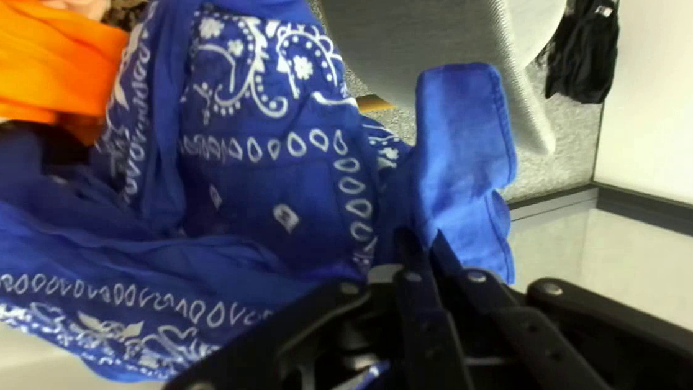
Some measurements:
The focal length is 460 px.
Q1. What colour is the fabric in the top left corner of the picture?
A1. Most of it is bright orange.

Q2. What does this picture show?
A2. A black robotic gripper is holding part of a patterned bandana, with other fabric items and a pale floor around it.

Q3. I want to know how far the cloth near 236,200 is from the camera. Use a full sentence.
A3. The estimated depth of the cloth near 236,200 from the camera is 0.184 m.

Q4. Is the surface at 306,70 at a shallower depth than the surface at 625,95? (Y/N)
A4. Y

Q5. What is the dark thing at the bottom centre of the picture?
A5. It is a black gripper.

